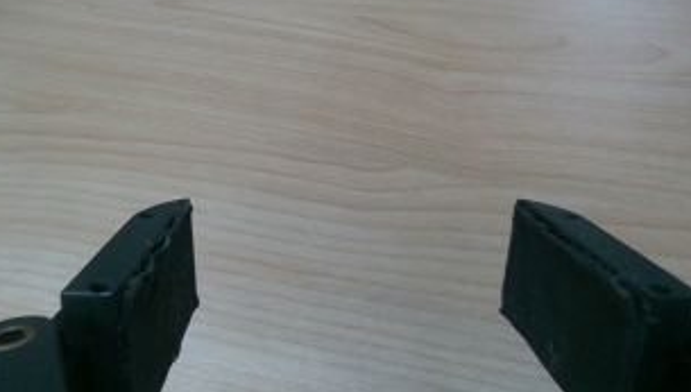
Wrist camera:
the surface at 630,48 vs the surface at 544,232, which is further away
The surface at 630,48.

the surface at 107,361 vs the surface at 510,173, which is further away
The surface at 510,173.

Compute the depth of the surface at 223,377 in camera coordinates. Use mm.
147 mm.

